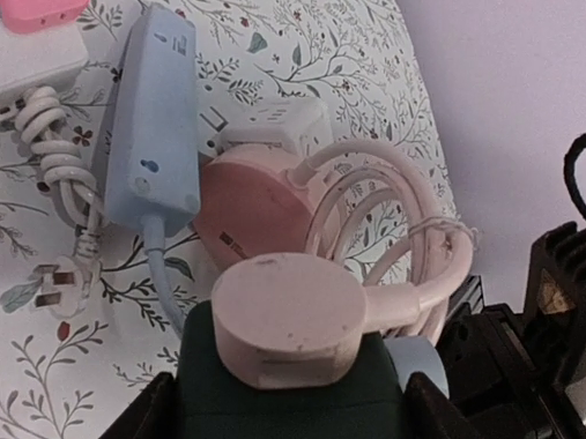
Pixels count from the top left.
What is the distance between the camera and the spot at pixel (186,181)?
In this image, the depth of the spot at pixel (186,181) is roughly 20.1 cm.
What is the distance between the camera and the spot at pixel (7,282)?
In this image, the depth of the spot at pixel (7,282) is roughly 17.6 cm.
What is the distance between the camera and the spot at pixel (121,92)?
In this image, the depth of the spot at pixel (121,92) is roughly 21.2 cm.
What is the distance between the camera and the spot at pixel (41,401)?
In this image, the depth of the spot at pixel (41,401) is roughly 17.7 cm.
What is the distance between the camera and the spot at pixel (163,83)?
In this image, the depth of the spot at pixel (163,83) is roughly 21.8 cm.
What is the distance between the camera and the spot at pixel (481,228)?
In this image, the depth of the spot at pixel (481,228) is roughly 73.0 cm.
